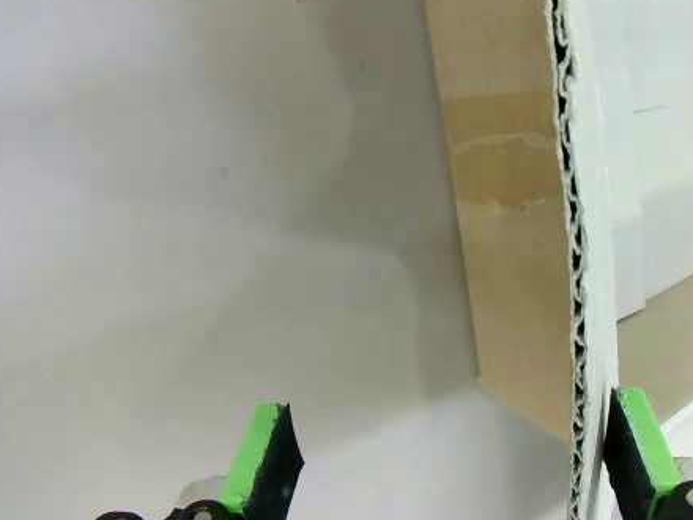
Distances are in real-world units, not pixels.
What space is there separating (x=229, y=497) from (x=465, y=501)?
0.257m

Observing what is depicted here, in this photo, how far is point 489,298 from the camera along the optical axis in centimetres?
26.4

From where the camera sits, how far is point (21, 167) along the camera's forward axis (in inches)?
7.92

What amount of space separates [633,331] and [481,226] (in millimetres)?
137

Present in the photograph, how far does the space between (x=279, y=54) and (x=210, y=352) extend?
0.430 feet

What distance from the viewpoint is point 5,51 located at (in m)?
0.188

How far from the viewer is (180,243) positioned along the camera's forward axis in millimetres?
232

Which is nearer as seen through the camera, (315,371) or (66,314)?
(66,314)

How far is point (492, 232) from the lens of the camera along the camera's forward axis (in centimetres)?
24.5

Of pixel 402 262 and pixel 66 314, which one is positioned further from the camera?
pixel 402 262

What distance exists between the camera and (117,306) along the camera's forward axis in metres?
0.227

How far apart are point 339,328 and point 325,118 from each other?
0.096m

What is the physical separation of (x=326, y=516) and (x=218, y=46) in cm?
23.6

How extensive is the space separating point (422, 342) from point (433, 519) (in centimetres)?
11.7

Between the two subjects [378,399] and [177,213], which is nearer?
[177,213]

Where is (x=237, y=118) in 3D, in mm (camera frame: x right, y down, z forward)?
(-46, -58, 229)

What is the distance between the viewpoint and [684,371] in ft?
0.841

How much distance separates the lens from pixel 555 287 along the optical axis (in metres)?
0.208

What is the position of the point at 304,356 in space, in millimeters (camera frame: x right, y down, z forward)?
(-20, 45, 263)

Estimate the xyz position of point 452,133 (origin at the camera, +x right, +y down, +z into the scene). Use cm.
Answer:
(4.8, -5.8, 25.4)

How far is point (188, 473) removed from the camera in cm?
25.3
